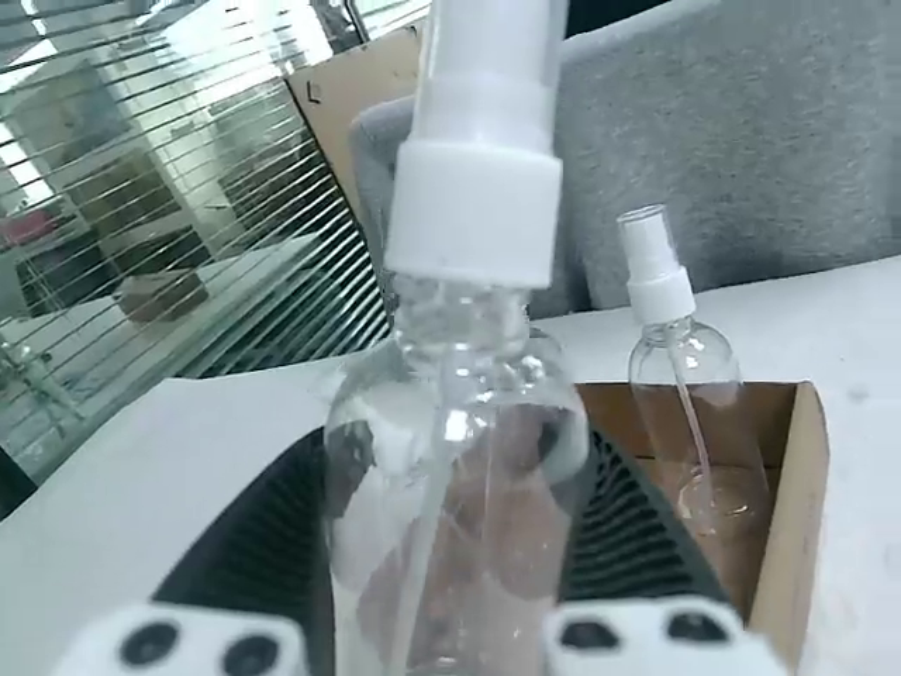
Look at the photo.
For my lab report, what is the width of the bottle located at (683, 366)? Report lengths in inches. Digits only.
1.6
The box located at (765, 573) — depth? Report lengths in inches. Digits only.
8.1
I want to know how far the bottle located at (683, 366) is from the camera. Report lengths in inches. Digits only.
9.5
